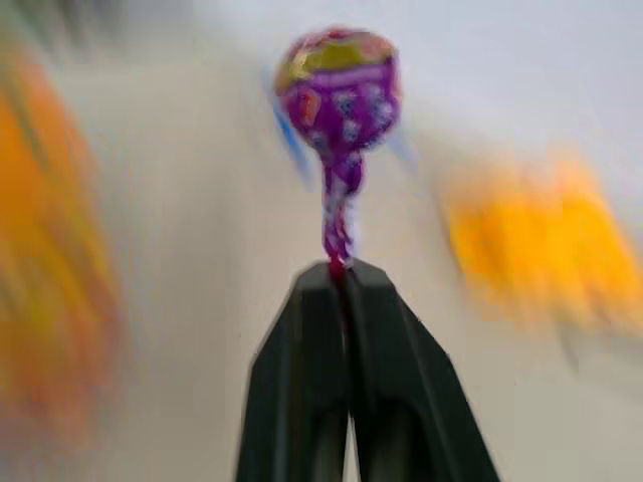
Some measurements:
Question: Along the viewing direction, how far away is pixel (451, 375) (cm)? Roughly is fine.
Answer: About 6 cm

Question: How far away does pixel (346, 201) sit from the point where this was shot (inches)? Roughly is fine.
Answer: About 4 in

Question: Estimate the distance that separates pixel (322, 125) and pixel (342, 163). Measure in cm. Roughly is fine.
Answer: About 1 cm

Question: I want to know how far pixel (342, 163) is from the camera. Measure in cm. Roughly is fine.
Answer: About 9 cm

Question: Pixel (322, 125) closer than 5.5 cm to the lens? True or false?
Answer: False

